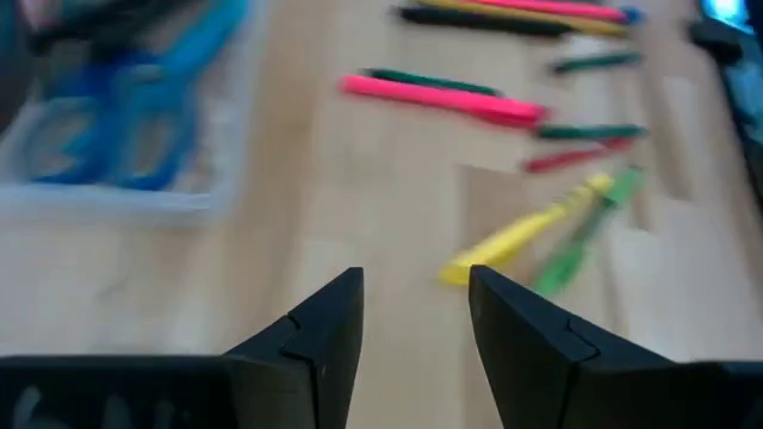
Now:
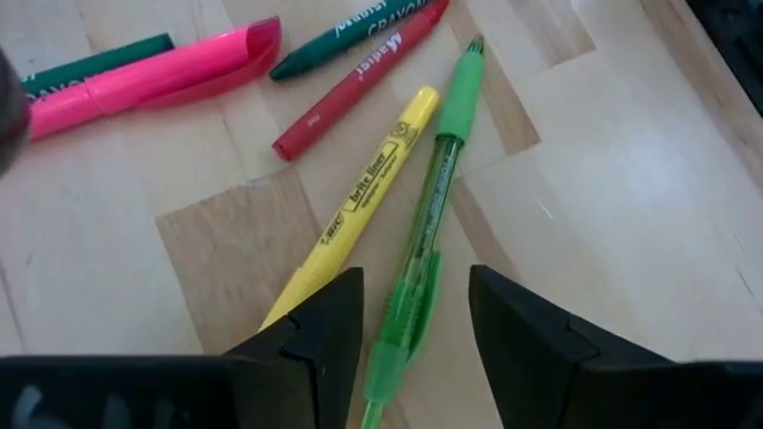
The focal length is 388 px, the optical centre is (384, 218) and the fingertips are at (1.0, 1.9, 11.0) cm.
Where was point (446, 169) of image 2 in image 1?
[603, 214]
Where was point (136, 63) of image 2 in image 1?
[473, 93]
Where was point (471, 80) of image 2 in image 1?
[627, 182]
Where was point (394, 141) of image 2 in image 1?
[582, 187]
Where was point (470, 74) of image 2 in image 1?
[628, 179]
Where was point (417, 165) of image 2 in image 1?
[588, 205]
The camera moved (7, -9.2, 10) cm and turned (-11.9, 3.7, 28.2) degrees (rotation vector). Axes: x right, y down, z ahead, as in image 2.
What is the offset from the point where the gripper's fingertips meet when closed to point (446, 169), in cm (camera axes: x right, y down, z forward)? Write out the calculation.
In image 1: (603, 214)
Lens distortion: small
With the camera's turn undone = (603, 214) rotated by (11.9, -3.7, -28.2) degrees = (534, 36)
Shift in y = 36 − 169 = -133 px
Pixels from centre = 36 − 218 = -182 px
Depth = (focal length × move down − pixels from centre × move ahead) ÷ shift = (388 × (-9.2) − (-182) × 10) ÷ (-133) = (-3569.6 − (-1820)) ÷ (-133) = -1749.6 ÷ (-133) = 13.2 cm
Right of the camera = (x − centre x) × depth ÷ focal length = (446 − 384) × 13.2 ÷ 388 = 2.1 cm
Down from the camera = (y − centre y) × depth ÷ focal length = (169 − 218) × 13.2 ÷ 388 = -1.7 cm
From the fingertips = (right, down, depth) − fingertips = (2.1, -1.7, 13.2) − (1.0, 1.9, 11.0) = (1.1, -3.6, 2.2) cm
Between the fingers? no
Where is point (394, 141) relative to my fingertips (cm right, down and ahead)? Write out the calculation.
In image 1: (582, 187)
Lens distortion: small
With the camera's turn undone = (582, 187) rotated by (11.9, -3.7, -28.2) degrees = (505, 20)
Shift in y = 20 − 141 = -121 px
Pixels from centre = 20 − 218 = -198 px
Depth = (focal length × move down − pixels from centre × move ahead) ÷ shift = (388 × (-9.2) − (-198) × 10) ÷ (-121) = (-3569.6 − (-1980)) ÷ (-121) = -1589.6 ÷ (-121) = 13.1 cm
Right of the camera = (x − centre x) × depth ÷ focal length = (394 − 384) × 13.1 ÷ 388 = 0.3 cm
Down from the camera = (y − centre y) × depth ÷ focal length = (141 − 218) × 13.1 ÷ 388 = -2.6 cm
From the fingertips = (right, down, depth) − fingertips = (0.3, -2.6, 13.1) − (1.0, 1.9, 11.0) = (-0.7, -4.5, 2.1) cm
Between the fingers? no
